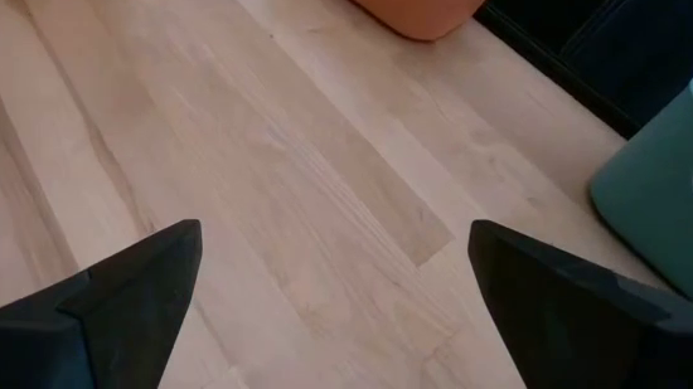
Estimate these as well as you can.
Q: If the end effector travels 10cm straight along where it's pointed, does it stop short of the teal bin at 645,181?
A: Yes.
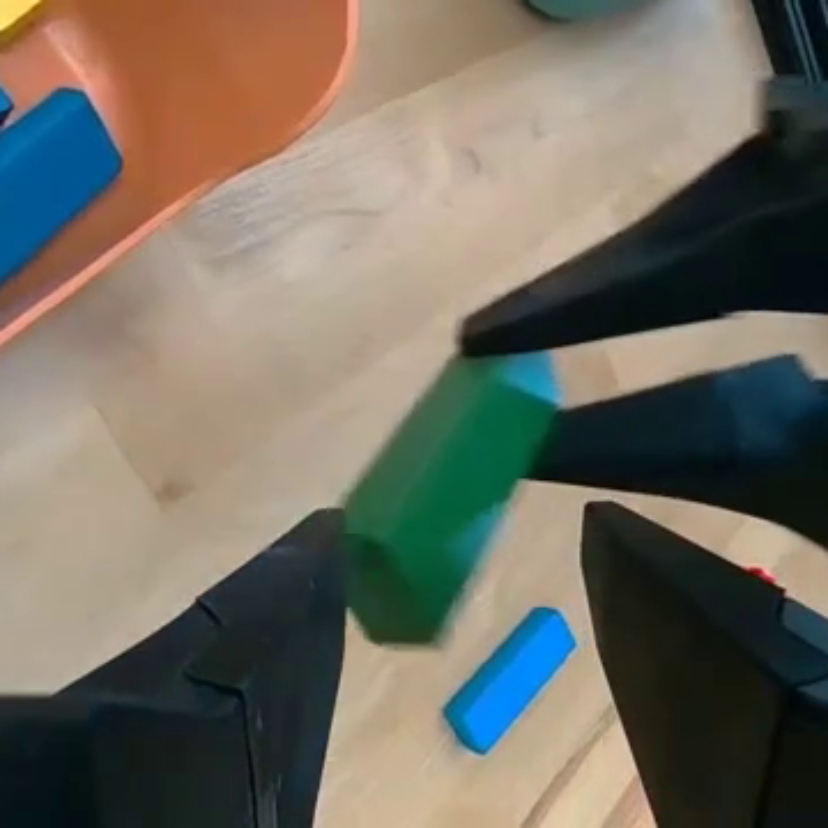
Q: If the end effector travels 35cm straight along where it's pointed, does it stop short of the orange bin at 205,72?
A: No.
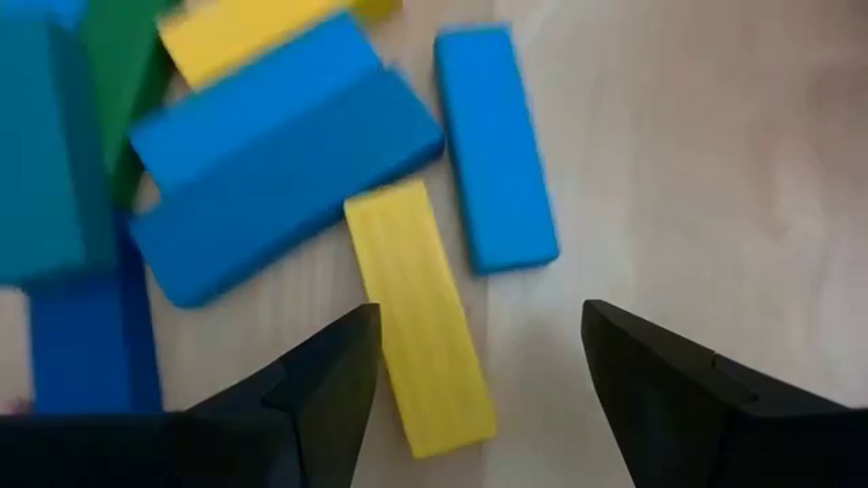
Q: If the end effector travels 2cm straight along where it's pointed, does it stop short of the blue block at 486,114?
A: Yes.
